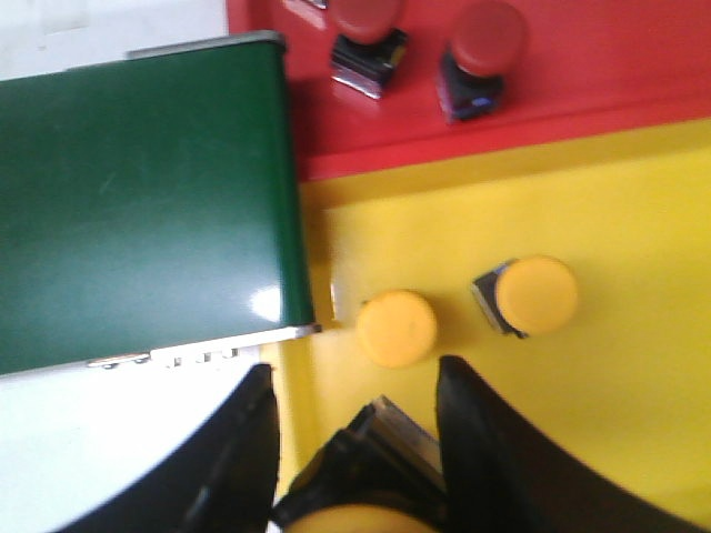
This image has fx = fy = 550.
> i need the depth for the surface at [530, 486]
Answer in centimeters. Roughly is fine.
about 7 centimeters
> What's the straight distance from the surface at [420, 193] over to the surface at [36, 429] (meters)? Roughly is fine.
about 0.27 meters
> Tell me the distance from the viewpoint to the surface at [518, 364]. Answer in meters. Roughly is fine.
about 0.33 meters
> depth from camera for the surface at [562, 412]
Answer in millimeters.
about 323 millimeters
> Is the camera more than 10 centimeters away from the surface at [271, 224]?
yep
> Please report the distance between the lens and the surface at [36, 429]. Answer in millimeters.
about 335 millimeters
